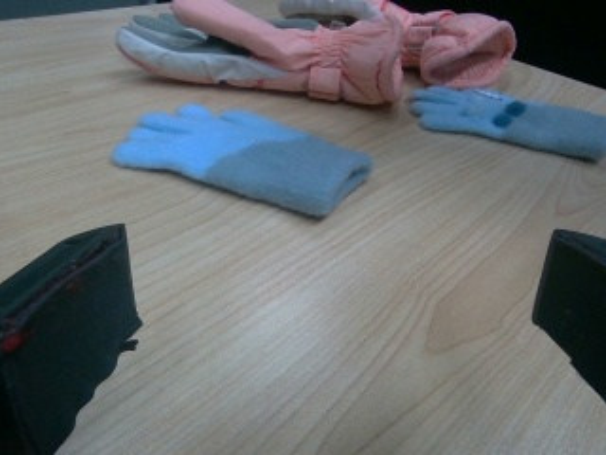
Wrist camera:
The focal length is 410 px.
The grey palm near x=222, y=61 has a depth from the camera of 11 inches.
Looking at the spot at x=368, y=61 and the spot at x=570, y=380, the one further back is the spot at x=368, y=61.
The depth of the spot at x=256, y=338 is 6 inches.
The depth at the spot at x=419, y=429 is 5 inches.
Checking the spot at x=205, y=285 against the spot at x=148, y=93, the one with less depth is the spot at x=205, y=285.
